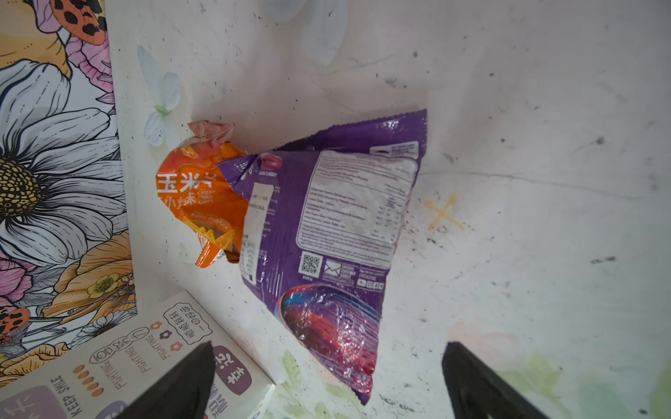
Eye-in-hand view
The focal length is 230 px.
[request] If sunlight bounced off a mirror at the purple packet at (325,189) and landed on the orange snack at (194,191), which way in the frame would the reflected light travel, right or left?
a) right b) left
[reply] b
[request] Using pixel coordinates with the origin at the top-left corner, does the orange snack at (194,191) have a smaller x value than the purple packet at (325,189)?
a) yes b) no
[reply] a
